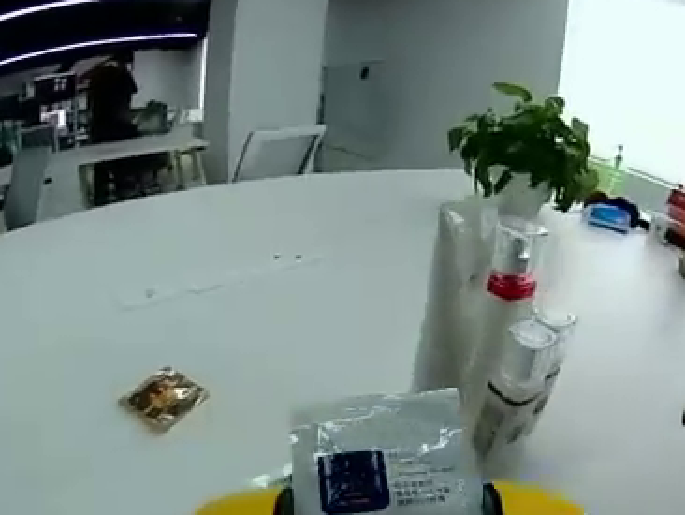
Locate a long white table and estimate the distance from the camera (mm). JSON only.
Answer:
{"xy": [55, 347], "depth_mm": 361}

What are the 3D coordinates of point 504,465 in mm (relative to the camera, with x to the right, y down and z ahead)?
(116, 149, 240)

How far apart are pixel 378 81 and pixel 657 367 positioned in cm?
331.6

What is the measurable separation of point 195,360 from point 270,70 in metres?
2.77

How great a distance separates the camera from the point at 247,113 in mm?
2701

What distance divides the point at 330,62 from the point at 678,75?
3105 millimetres

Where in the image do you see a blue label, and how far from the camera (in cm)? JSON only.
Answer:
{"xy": [378, 478], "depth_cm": 11.3}

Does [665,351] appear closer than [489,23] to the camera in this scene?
Yes

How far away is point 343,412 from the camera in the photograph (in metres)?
0.13

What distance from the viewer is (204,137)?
2994mm

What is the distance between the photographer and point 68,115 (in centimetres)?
371.8

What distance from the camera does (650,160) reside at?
1.73 metres

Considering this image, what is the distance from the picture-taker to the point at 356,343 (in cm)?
40.4

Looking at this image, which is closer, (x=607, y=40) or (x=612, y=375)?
(x=612, y=375)

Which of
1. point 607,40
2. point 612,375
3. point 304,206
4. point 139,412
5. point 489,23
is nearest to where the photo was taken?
point 139,412

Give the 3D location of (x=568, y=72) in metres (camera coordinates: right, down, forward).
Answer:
(1.367, -1.229, 2.008)

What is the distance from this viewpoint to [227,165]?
9.098ft

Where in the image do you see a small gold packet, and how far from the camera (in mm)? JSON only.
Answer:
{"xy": [163, 399], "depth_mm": 307}

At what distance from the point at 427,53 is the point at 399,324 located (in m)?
2.95

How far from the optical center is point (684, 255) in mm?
684
